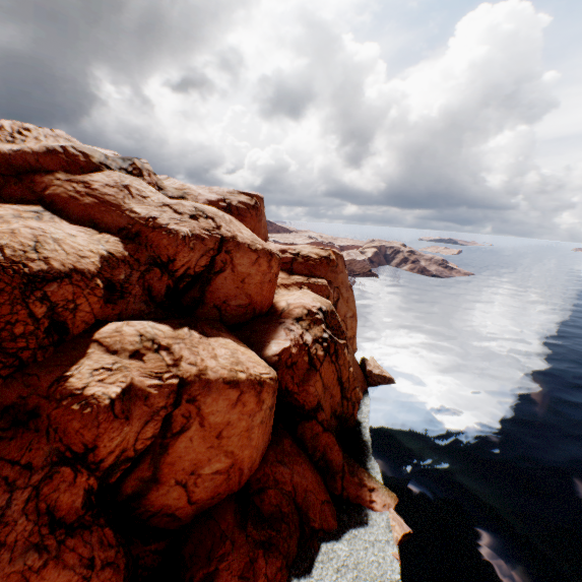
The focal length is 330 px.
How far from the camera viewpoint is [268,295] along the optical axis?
3794 cm

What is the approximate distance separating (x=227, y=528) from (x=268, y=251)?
83.2ft

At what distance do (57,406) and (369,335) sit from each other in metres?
61.8

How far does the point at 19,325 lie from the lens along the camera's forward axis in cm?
1835

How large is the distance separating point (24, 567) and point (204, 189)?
122 ft

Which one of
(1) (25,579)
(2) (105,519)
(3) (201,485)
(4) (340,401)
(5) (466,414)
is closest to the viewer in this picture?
(1) (25,579)

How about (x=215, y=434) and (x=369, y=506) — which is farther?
(x=369, y=506)

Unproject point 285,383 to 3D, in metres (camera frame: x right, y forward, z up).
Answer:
(-0.52, 31.14, -8.72)

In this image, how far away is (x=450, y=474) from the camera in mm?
35730

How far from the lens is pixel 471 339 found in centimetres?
7346

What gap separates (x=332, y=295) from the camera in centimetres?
5357

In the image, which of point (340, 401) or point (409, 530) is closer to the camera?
point (409, 530)

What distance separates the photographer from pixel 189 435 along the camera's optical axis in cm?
2287

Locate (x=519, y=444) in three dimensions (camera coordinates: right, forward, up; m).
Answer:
(28.10, 41.12, -18.82)

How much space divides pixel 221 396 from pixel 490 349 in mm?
64491

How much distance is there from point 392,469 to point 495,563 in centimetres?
1059

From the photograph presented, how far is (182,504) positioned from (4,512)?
1074 cm

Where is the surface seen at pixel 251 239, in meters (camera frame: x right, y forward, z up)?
(-4.51, 36.48, 5.89)

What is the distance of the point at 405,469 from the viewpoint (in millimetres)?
35960

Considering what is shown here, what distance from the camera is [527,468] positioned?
3731 cm

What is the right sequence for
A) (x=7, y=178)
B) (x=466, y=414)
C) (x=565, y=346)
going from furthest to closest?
(x=565, y=346) > (x=466, y=414) > (x=7, y=178)

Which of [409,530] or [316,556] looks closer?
[316,556]

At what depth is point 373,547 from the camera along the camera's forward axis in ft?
88.7
